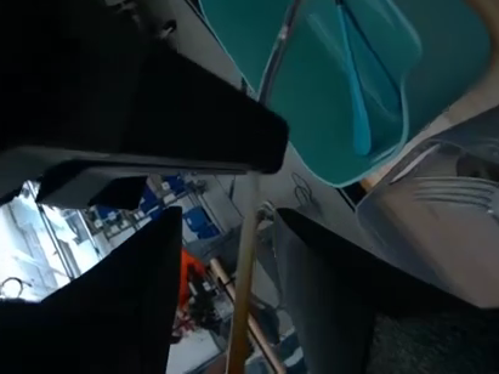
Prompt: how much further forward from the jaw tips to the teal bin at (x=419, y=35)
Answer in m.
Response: about 0.104 m

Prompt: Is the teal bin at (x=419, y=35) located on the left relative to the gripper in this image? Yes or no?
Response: no

